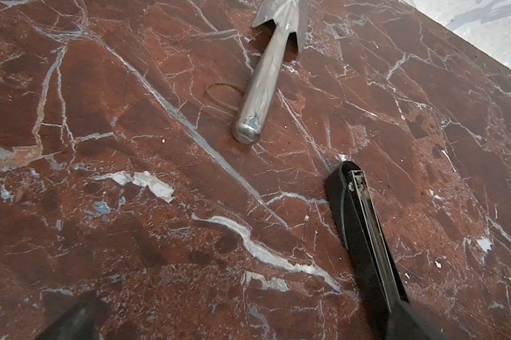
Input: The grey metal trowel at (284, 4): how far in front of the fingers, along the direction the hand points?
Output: The grey metal trowel at (284, 4): 30.8 centimetres.
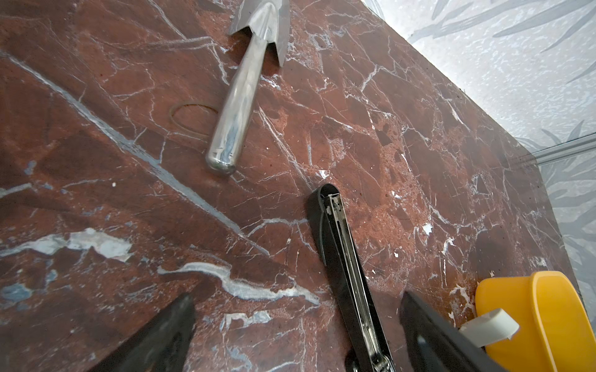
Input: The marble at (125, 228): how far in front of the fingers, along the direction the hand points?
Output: The marble at (125, 228): 5.0 centimetres.
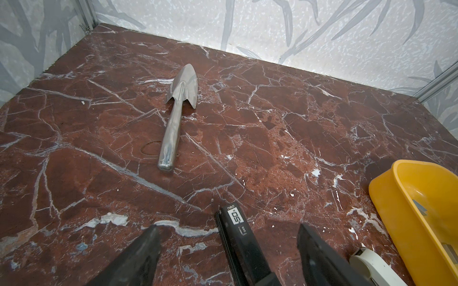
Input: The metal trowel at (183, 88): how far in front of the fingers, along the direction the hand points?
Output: The metal trowel at (183, 88): 28.0 centimetres.
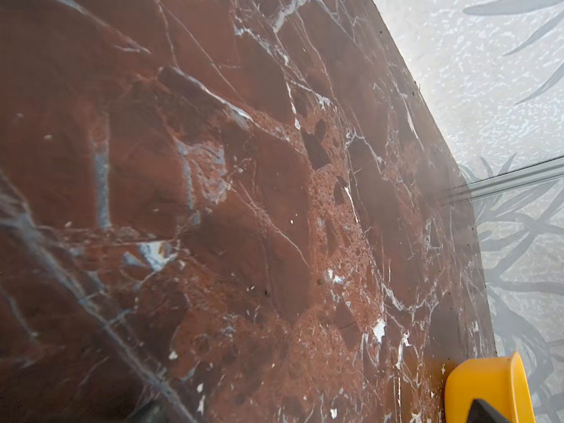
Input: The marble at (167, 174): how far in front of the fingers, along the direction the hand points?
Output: The marble at (167, 174): 5.4 centimetres.
